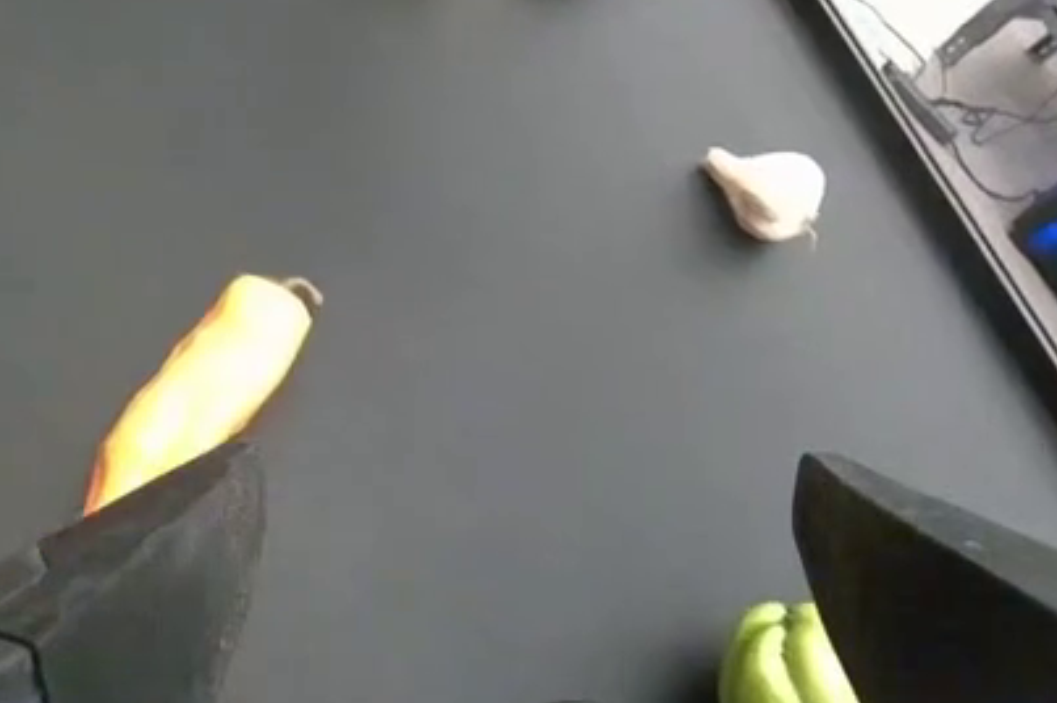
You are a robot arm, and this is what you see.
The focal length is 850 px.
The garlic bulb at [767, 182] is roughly 49 millimetres across.
